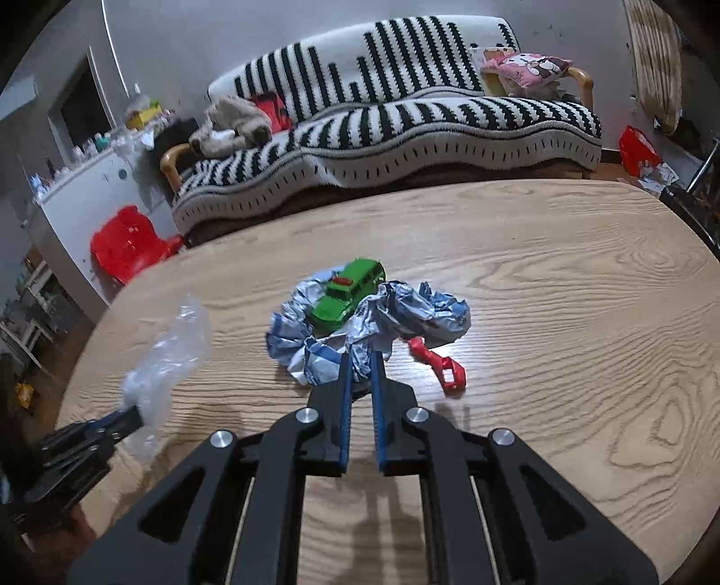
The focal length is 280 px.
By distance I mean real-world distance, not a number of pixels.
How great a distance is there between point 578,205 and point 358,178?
2.018ft

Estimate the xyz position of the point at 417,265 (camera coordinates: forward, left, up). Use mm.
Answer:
(271, -56, 30)

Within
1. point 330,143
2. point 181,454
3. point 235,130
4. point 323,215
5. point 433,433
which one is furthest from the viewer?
point 235,130

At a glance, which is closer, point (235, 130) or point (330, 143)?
point (330, 143)

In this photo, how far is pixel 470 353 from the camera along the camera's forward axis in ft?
0.63

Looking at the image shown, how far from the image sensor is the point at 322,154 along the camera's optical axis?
731 mm

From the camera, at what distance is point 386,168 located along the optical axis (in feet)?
2.44

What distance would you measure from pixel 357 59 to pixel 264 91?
1.534ft

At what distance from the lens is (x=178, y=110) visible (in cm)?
112.7

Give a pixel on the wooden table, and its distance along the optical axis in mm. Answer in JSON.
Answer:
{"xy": [563, 315], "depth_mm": 186}

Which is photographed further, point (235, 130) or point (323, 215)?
point (235, 130)

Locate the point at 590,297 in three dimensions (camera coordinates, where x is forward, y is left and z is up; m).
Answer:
(0.186, -0.208, -0.002)

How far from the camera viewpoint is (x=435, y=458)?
2.37 inches

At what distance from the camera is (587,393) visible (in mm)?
137

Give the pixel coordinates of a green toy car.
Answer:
[349, 294]

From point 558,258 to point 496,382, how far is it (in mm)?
156

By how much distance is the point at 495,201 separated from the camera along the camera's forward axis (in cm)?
32.0

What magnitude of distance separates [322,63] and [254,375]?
4.395 feet

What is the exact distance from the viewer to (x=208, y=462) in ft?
0.18
